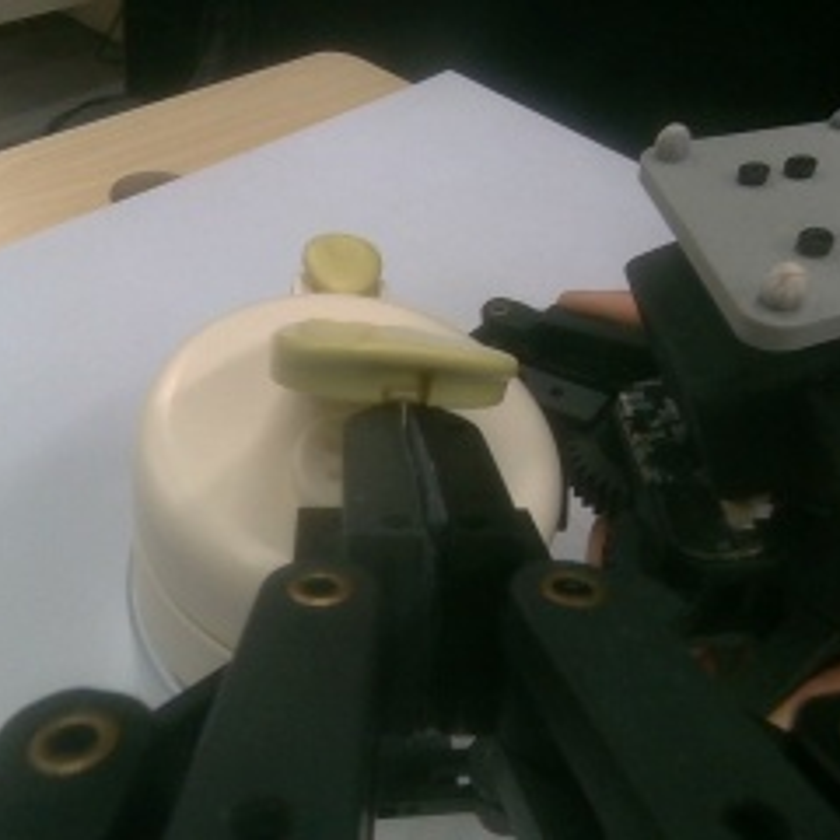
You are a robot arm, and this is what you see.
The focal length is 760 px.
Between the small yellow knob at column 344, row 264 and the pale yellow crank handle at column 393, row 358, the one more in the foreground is the pale yellow crank handle.
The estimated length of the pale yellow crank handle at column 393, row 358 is 1.2 inches.
